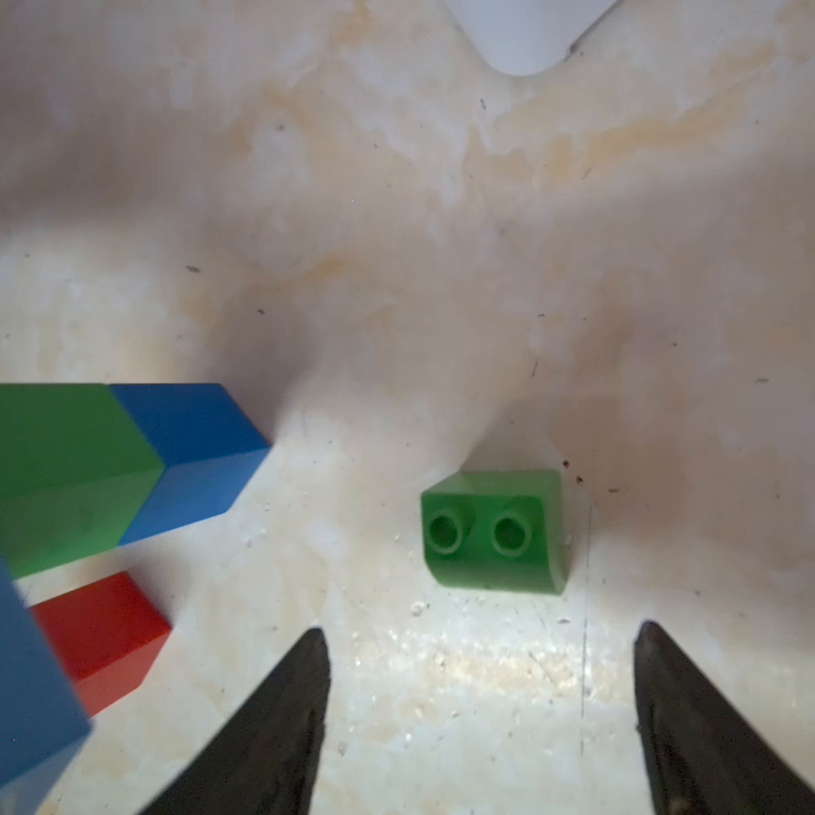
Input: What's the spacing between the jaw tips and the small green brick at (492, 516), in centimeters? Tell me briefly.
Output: From the fingertips, the distance to the small green brick at (492, 516) comes to 2.8 centimeters.
